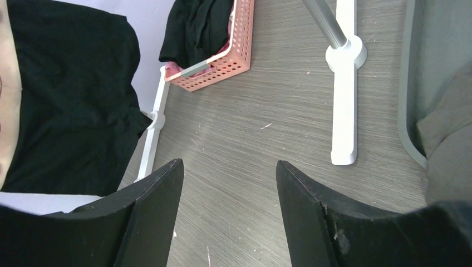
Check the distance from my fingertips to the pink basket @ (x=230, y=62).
40.3 centimetres.

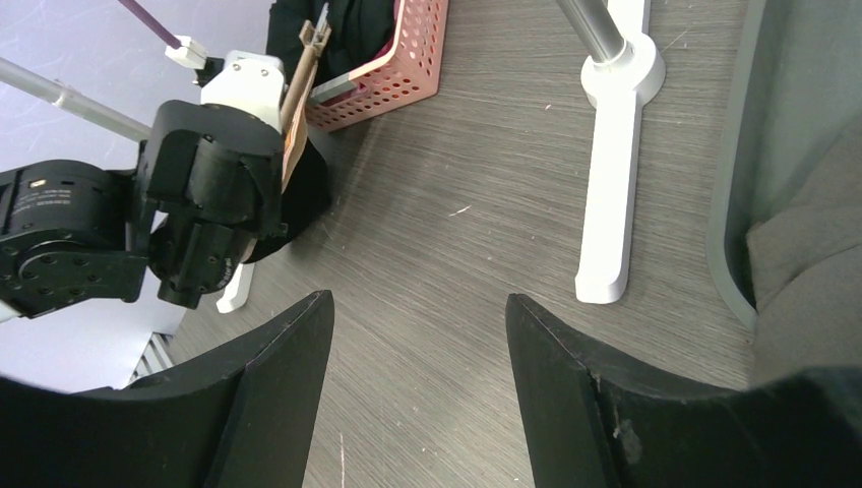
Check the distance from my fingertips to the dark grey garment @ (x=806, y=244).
19.1 centimetres.

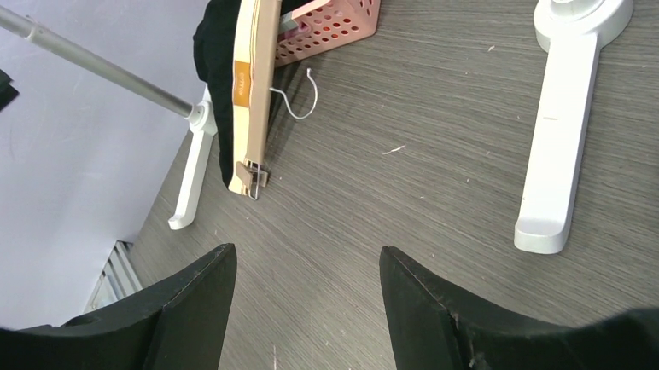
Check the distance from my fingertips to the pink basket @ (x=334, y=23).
35.0 centimetres.

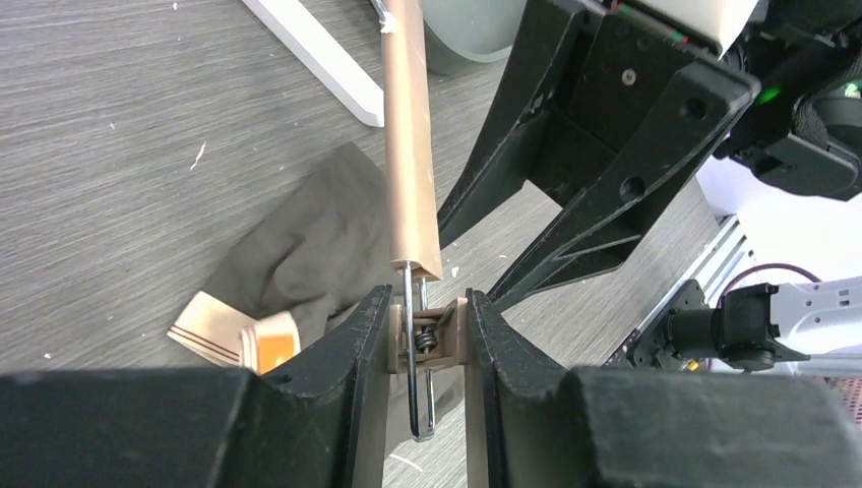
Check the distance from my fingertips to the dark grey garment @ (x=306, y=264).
23.0 centimetres.

